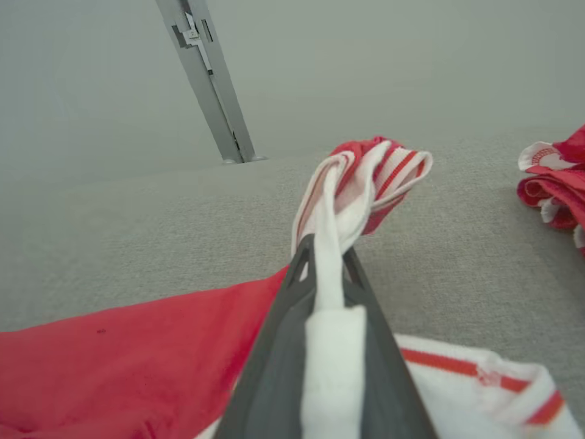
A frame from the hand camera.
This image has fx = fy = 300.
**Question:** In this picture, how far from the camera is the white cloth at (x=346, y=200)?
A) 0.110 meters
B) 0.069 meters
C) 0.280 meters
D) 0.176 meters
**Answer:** A

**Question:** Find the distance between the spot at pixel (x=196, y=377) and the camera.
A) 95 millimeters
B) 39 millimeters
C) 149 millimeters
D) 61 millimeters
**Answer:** C

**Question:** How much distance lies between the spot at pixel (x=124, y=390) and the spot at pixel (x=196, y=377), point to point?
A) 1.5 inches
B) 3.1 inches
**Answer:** A

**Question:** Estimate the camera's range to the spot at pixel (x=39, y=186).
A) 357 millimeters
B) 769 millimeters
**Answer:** B

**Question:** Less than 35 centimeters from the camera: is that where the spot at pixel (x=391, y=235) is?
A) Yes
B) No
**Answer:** A

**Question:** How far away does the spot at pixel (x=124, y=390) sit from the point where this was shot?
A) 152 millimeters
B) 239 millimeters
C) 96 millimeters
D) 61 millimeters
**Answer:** A

